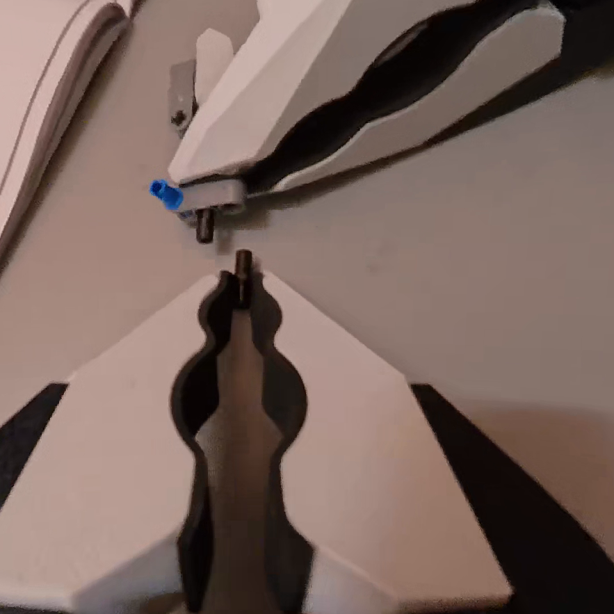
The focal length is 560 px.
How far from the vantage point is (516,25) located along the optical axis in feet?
0.471

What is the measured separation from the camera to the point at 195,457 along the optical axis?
0.080 m

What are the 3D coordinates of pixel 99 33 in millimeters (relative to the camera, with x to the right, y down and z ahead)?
(-67, -86, 176)

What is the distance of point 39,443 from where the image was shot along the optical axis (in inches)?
3.10

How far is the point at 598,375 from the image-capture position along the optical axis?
0.151m

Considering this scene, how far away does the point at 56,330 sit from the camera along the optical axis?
0.152 metres

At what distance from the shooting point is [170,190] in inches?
5.69

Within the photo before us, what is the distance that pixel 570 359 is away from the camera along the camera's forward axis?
0.500 ft

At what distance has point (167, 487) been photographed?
0.074 meters

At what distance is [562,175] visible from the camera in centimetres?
16.9
